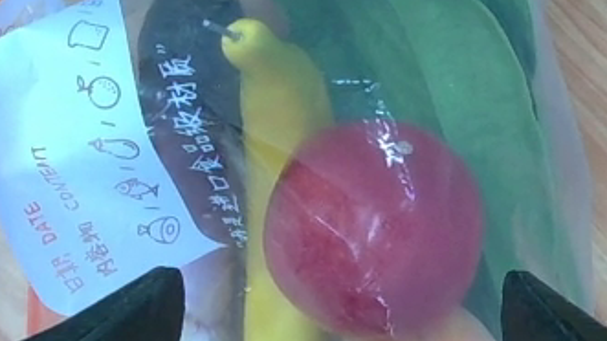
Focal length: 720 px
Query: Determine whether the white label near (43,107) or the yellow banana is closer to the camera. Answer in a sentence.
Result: It looks like the white label is nearer.
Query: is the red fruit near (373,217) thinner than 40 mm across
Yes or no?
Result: No.
